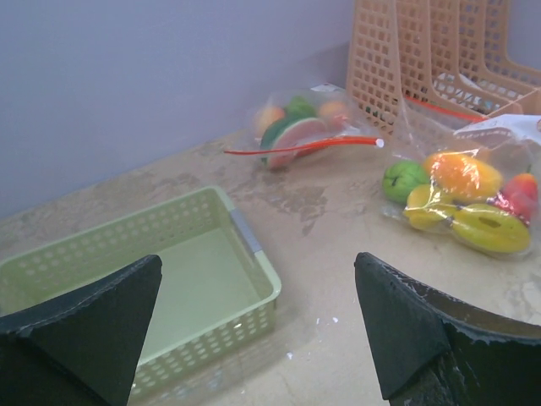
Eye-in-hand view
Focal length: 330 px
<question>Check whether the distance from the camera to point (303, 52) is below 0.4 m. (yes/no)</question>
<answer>no</answer>
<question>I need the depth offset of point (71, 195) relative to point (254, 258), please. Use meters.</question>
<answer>0.217 m</answer>
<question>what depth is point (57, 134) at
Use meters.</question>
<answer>0.558 m</answer>
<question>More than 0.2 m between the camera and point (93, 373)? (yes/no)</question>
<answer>no</answer>
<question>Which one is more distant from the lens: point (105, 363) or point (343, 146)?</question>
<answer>point (343, 146)</answer>
